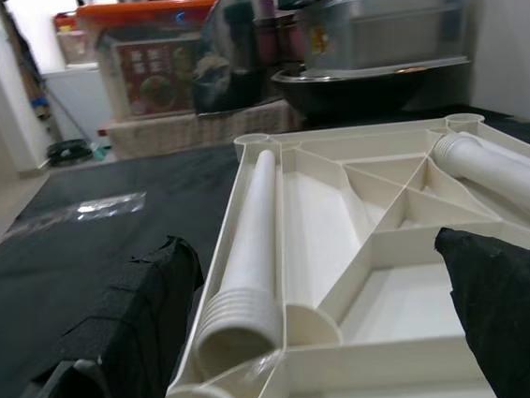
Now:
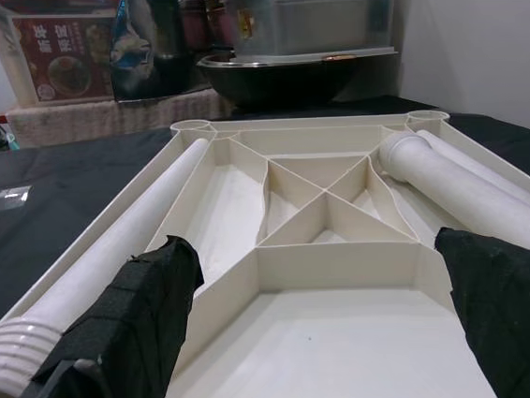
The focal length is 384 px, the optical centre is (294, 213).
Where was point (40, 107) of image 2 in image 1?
[133, 121]
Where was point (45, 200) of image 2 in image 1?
[158, 205]
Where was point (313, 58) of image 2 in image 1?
[384, 71]
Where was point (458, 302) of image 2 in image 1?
on the gripper
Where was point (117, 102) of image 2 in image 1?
[197, 115]
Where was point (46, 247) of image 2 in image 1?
hidden
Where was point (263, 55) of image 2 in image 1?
[336, 70]
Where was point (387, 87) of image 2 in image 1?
[459, 96]
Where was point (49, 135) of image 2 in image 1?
[139, 146]
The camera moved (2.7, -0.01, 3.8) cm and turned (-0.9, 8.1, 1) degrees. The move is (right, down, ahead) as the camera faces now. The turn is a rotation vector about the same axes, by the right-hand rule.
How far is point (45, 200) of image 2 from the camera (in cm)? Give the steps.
Match in image 1: (158, 205)
Lens distortion: small
With the camera's turn undone = (158, 205) rotated by (0.9, -8.1, -1) degrees = (93, 201)
Disparity in x = 93 - 45 = 48 px
Pixels from centre = 93 - 294 = -201 px
Depth = (focal length * move right - pixels from centre * move ahead) / disparity = (384 * 2.7 - (-201) * 3.8) / 48 = (1036.8 - (-763.8)) / 48 = 1800.6 / 48 = 37.5 cm
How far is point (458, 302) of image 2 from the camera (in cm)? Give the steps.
Match in image 1: it moves with the camera, so can't triangulate
Depth ≈ 9.3 cm
